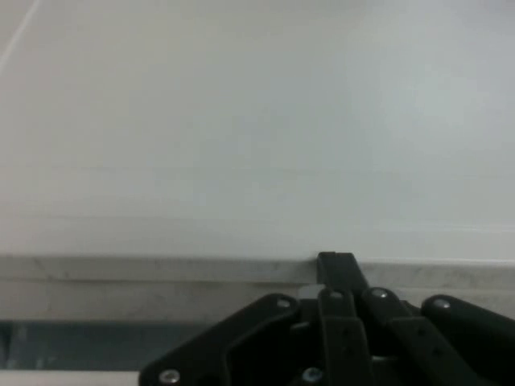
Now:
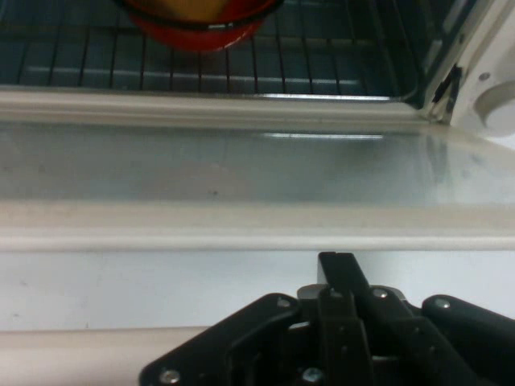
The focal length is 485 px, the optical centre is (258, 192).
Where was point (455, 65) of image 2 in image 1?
out of view
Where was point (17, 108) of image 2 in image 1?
out of view
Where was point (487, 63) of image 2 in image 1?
out of view
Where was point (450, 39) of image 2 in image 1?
out of view
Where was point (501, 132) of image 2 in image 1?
out of view
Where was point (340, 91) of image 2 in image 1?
out of view
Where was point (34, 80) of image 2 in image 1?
out of view
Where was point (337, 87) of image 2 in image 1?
out of view
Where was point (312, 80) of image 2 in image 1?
out of view
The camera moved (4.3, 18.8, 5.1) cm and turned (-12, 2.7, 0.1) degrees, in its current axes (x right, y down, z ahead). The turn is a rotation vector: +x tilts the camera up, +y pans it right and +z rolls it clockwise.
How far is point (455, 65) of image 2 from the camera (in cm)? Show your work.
Match in image 1: out of view, so can't triangulate
Estimated depth ≈ 36.8 cm
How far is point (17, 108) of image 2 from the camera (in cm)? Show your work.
Match in image 1: out of view, so can't triangulate
Estimated depth ≈ 39.0 cm
